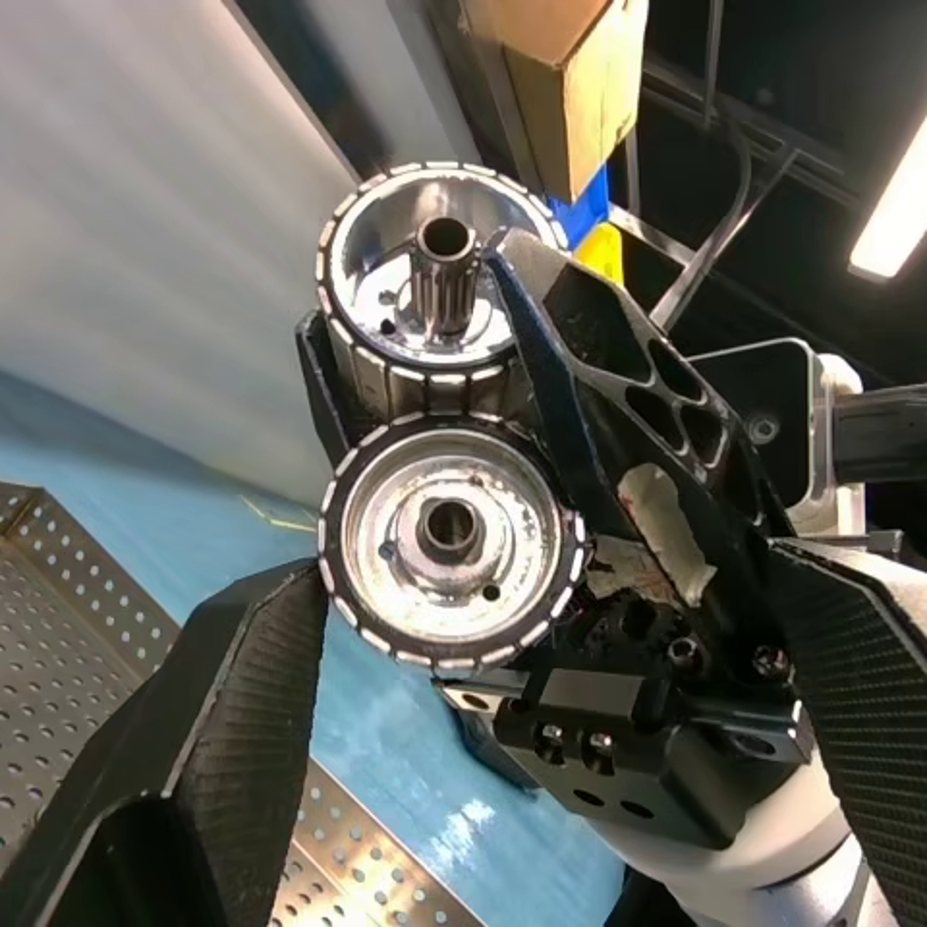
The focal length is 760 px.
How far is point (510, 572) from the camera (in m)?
0.098
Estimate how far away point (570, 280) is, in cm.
9.5
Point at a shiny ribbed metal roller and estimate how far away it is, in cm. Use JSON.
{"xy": [420, 329], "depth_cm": 10.4}
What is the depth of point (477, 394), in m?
0.102
